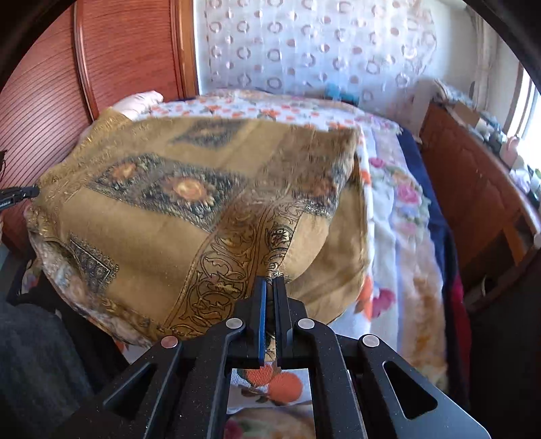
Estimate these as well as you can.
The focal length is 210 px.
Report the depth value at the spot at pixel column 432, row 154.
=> About 1.35 meters
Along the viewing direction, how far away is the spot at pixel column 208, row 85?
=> About 1.93 meters
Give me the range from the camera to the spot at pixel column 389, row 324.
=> About 0.40 meters
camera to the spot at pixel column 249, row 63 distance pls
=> About 1.63 meters
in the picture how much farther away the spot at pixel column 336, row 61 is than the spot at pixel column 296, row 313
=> About 1.33 meters
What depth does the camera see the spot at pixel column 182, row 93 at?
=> About 1.15 meters
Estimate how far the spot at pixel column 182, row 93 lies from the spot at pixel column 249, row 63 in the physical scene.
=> About 0.98 meters
